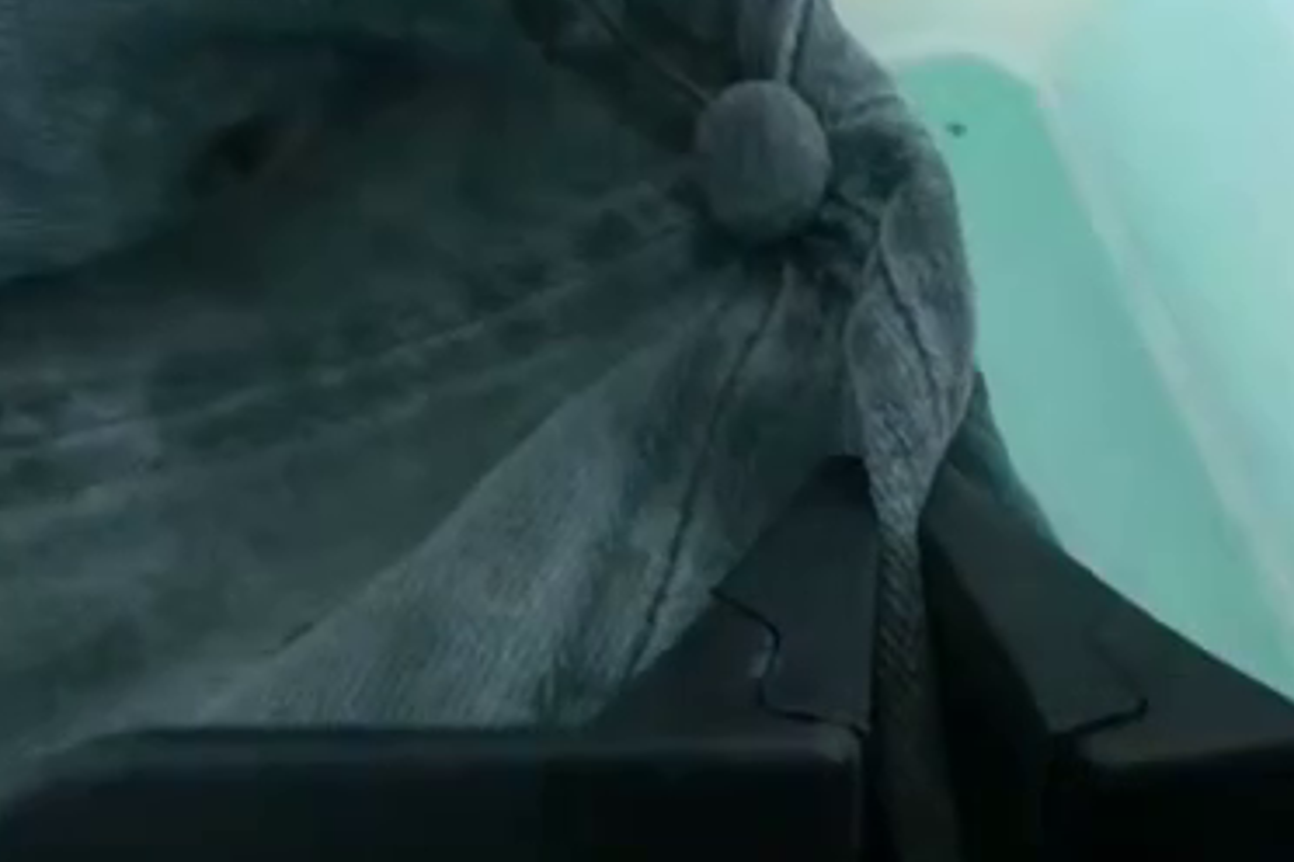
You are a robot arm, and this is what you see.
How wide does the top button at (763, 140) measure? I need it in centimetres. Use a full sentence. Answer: The span of the top button at (763, 140) from edge to edge is 1.3 cm.
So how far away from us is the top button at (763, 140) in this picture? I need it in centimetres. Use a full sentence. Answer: The top button at (763, 140) sits 10.8 cm from the camera.
